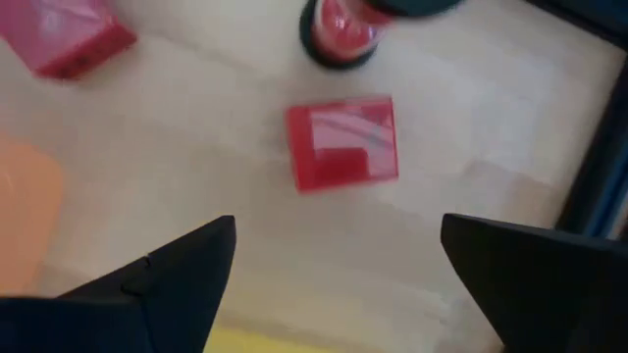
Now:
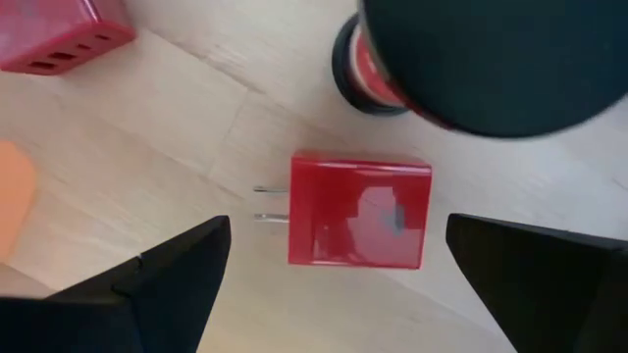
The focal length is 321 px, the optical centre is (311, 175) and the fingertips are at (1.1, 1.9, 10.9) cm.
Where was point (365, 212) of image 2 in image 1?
[351, 140]
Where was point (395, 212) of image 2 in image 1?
[372, 135]
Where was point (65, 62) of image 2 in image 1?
[81, 67]
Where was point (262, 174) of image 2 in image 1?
[263, 134]
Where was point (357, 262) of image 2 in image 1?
[352, 181]
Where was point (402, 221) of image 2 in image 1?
[379, 141]
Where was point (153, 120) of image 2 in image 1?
[163, 106]
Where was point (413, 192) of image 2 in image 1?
[382, 117]
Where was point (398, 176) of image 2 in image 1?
[367, 107]
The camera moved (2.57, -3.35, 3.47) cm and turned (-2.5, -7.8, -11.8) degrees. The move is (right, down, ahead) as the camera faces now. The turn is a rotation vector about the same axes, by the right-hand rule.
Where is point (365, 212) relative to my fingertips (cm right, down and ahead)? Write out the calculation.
Match in image 1: (351, 140)
Lens distortion: small
Without the rotation = (351, 140) rotated by (2.5, 7.8, 11.8) degrees = (405, 138)
Shift in y = 138 - 212 = -74 px
Pixels from centre = 138 - 175 = -37 px
Depth = (focal length * move down - pixels from centre * move ahead) / shift = (321 * (-3.35) - (-37) * 3.47) / (-74) = (-1075.35 - (-128.39)) / (-74) = -946.96 / (-74) = 12.8 cm
Right of the camera = (x - centre x) * depth / focal length = (365 - 311) * 12.8 / 321 = 2.2 cm
Down from the camera = (y - centre y) * depth / focal length = (212 - 175) * 12.8 / 321 = 1.5 cm
Offset = (right, down, depth) - fingertips = (2.2, 1.5, 12.8) - (1.1, 1.9, 10.9) = (1.1, -0.4, 1.9) cm
Is that point where the fingertips would close? no
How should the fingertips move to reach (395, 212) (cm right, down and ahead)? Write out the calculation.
Match in image 1: (372, 135)
Lens distortion: small
Without the rotation = (372, 135) rotated by (2.5, 7.8, 11.8) degrees = (428, 138)
Shift in y = 138 - 212 = -74 px
Pixels from centre = 138 - 175 = -37 px
Depth = (focal length * move down - pixels from centre * move ahead) / shift = (321 * (-3.35) - (-37) * 3.47) / (-74) = (-1075.35 - (-128.39)) / (-74) = -946.96 / (-74) = 12.8 cm
Right of the camera = (x - centre x) * depth / focal length = (395 - 311) * 12.8 / 321 = 3.3 cm
Down from the camera = (y - centre y) * depth / focal length = (212 - 175) * 12.8 / 321 = 1.5 cm
Offset = (right, down, depth) - fingertips = (3.3, 1.5, 12.8) - (1.1, 1.9, 10.9) = (2.2, -0.4, 1.9) cm
Is that point where the fingertips would close? no
